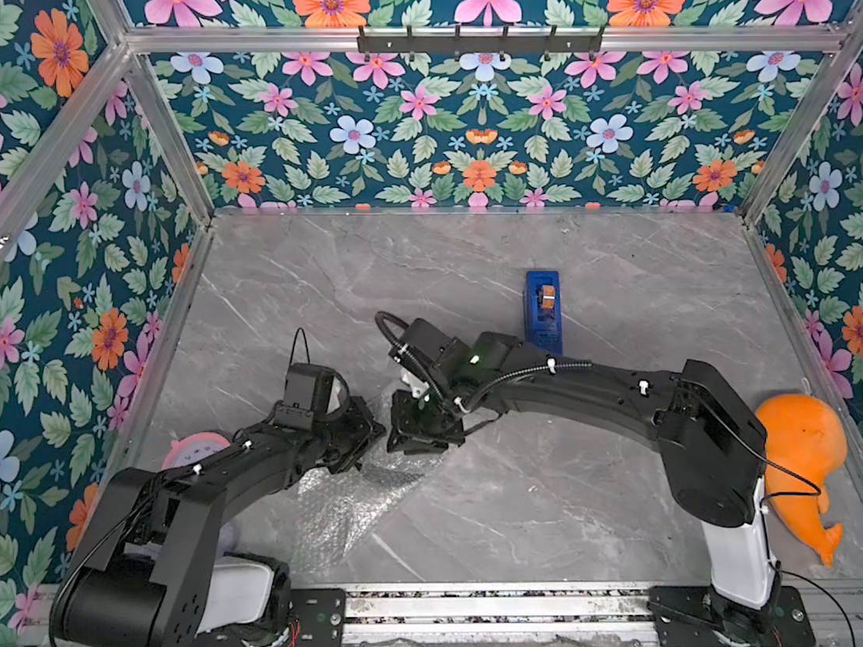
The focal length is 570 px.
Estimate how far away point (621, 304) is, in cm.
108.4
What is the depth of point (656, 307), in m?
1.078
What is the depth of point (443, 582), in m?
0.783
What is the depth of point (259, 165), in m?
1.176
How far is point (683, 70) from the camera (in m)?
1.016
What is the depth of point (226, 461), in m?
0.556
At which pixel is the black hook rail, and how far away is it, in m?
(458, 43), 0.936 m
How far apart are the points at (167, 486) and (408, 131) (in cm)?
79.1
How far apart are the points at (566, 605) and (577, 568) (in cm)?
4.9
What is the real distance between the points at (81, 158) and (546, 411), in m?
0.791
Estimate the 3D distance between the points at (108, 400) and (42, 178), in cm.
39.4
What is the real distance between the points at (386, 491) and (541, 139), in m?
0.703
